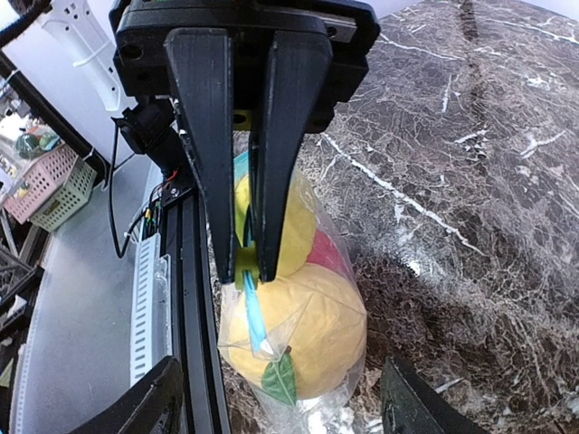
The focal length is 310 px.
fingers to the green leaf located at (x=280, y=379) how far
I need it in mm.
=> 36 mm
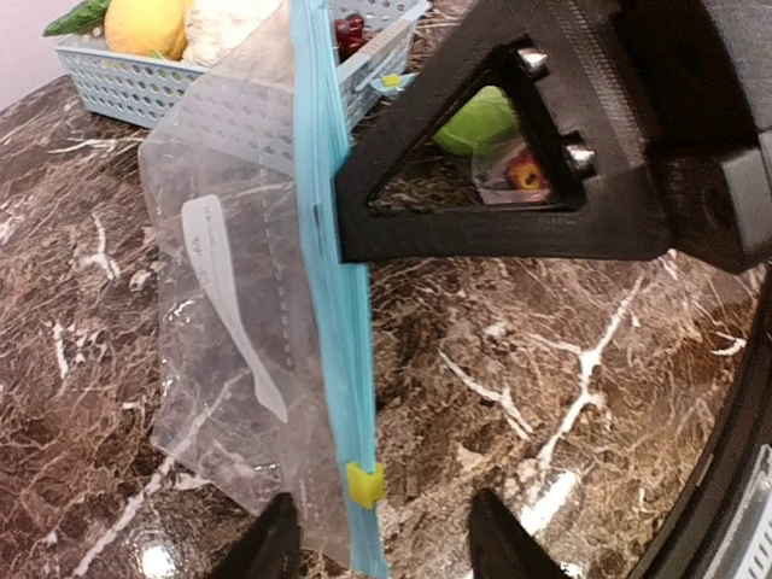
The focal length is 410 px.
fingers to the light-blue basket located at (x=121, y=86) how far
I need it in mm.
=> 350 mm
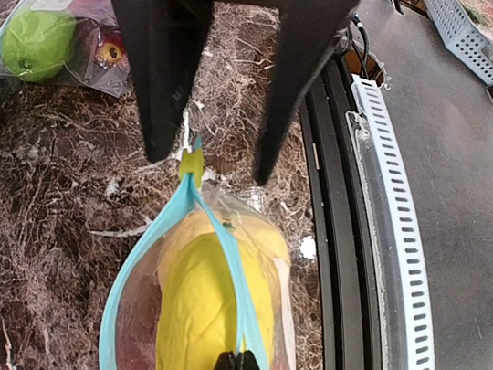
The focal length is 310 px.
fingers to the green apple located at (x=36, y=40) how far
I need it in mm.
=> 269 mm
